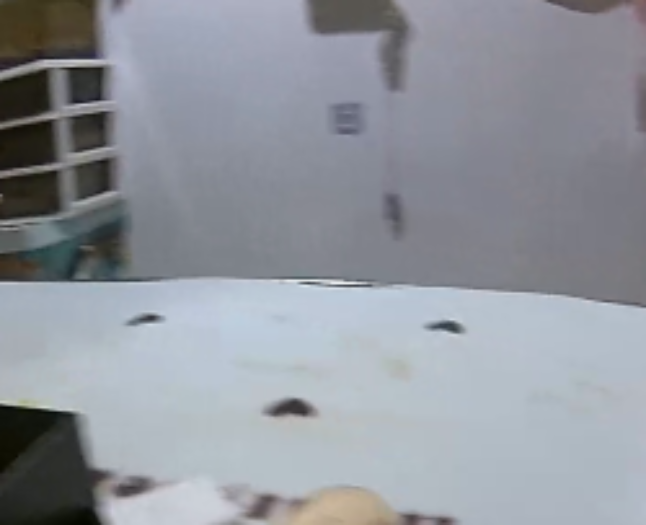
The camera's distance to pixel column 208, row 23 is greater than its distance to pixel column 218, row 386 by seven hundred seventy-two millimetres.
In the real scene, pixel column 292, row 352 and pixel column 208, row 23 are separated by nine hundred fifteen millimetres, point to point.
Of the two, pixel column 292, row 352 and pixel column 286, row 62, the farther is pixel column 286, row 62.
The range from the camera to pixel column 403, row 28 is one thousand one hundred seventeen millimetres.
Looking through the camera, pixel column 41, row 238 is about one thousand ninety-nine millimetres away.
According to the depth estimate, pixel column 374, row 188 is one thousand two hundred five millimetres from the camera.
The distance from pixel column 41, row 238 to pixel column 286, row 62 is five hundred twenty-eight millimetres.
